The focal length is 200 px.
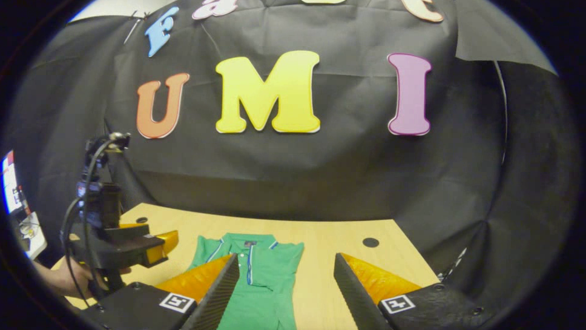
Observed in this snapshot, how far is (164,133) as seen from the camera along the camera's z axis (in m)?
0.641

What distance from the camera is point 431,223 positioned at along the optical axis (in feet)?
1.884

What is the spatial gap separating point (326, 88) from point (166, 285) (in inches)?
24.71

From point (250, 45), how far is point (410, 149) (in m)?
0.692

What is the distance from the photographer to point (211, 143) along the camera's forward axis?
0.632 meters

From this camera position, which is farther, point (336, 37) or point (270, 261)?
point (336, 37)

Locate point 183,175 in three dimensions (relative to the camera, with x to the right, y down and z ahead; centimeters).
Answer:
(-41.6, 4.1, 65.7)

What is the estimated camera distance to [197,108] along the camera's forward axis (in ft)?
2.024

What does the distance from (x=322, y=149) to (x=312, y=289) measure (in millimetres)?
451

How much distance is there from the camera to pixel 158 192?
697 millimetres

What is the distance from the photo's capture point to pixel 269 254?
1.577 feet

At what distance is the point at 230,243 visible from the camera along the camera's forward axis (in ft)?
1.688

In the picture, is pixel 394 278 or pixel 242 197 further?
pixel 242 197

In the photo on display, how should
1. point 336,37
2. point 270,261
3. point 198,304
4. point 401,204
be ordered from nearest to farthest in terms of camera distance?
point 198,304 < point 270,261 < point 336,37 < point 401,204

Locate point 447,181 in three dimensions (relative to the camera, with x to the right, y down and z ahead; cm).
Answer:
(57.6, 6.1, 55.0)

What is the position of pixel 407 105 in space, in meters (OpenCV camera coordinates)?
(0.371, -0.221, 0.524)

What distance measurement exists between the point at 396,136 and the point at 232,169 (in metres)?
0.564

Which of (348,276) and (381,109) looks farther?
(381,109)

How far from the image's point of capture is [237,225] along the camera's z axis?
0.635 meters

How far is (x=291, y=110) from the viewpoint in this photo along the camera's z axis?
58.7 cm

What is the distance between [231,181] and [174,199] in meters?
0.310

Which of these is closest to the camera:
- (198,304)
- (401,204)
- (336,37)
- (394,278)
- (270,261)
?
(198,304)

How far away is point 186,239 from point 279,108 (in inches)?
22.14
